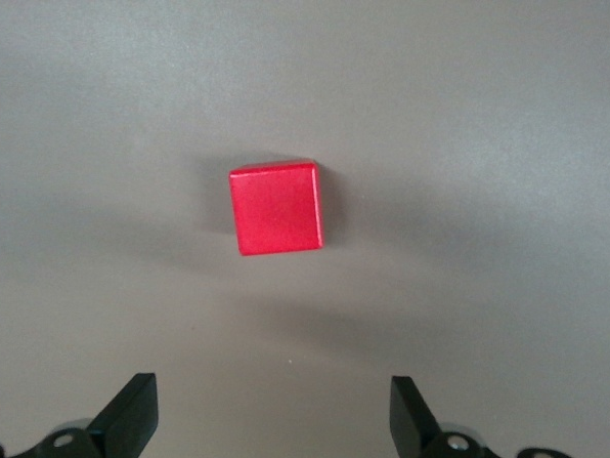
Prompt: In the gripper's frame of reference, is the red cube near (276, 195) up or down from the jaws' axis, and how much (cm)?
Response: up 9 cm

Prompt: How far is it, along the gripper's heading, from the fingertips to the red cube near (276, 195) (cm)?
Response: 7 cm

